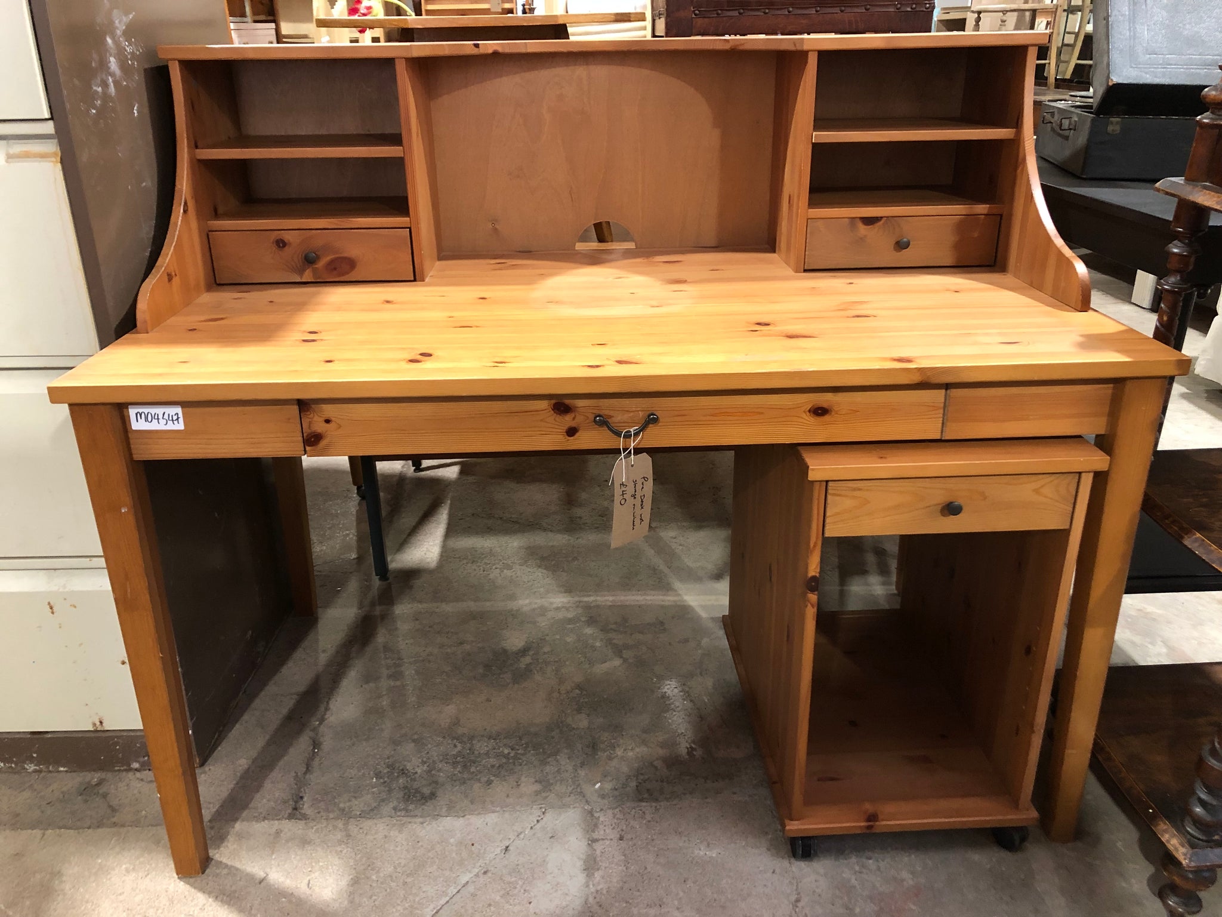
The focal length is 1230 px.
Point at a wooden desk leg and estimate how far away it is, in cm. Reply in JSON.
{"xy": [1098, 594], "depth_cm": 168.4}
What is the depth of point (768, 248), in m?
2.089
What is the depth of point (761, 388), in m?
1.539
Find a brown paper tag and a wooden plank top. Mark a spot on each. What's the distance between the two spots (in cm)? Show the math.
Brown paper tag: at (630, 499), depth ~ 165.4 cm
Wooden plank top: at (615, 335), depth ~ 164.0 cm
Difference in the image plane ~ 22.0 cm
Depth difference = 165.4 - 164.0 = 1.4 cm
Total distance = sqrt(difference in the image plane**2 + depth difference**2) = sqrt(22.0**2 + 1.4**2) = 22.0 cm
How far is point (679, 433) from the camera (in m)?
1.571
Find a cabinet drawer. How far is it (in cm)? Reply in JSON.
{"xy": [620, 411], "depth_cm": 155.5}
